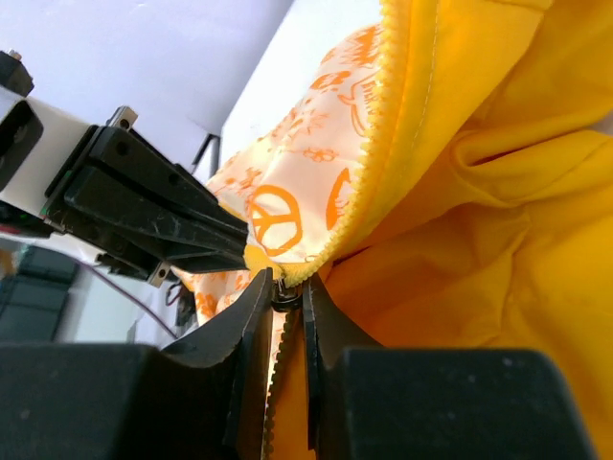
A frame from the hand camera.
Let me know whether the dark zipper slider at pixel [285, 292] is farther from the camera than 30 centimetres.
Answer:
No.
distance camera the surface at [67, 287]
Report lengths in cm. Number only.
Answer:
238.5
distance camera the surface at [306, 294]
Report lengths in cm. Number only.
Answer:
11.7
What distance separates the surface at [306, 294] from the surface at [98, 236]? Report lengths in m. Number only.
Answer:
0.155
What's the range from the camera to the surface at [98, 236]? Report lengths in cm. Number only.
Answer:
21.5
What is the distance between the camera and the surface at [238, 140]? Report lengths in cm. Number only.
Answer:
64.9
